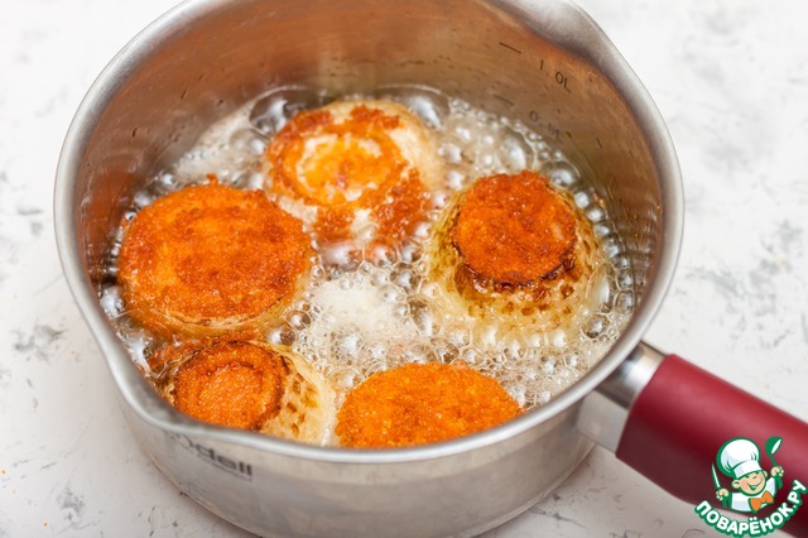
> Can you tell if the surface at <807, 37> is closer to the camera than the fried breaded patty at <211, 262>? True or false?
False
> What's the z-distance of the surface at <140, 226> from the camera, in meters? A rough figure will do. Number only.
0.45
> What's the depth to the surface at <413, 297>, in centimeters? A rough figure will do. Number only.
46
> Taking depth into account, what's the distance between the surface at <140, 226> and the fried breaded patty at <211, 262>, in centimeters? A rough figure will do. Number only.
3
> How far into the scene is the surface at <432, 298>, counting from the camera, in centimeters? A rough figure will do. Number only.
45
